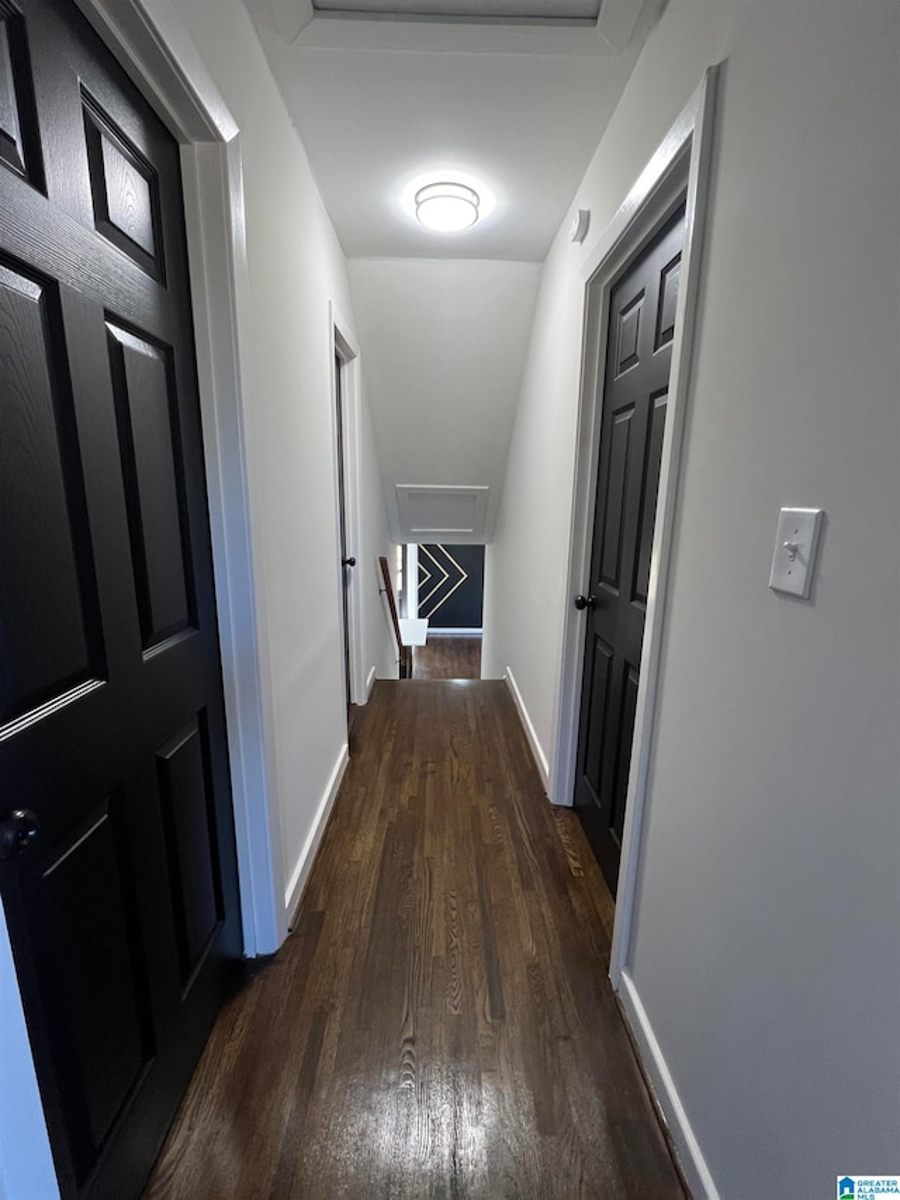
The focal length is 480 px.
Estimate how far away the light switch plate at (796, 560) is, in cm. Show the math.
Opposite edges: (803, 507), (789, 597)
Real span ~ 13.4 cm
Span in pixels = sqrt((803 - 789)**2 + (597 - 507)**2) = 91 px
Depth = focal length * real span / span in pixels = 480 * 13.4 / 91 = 70.7 cm
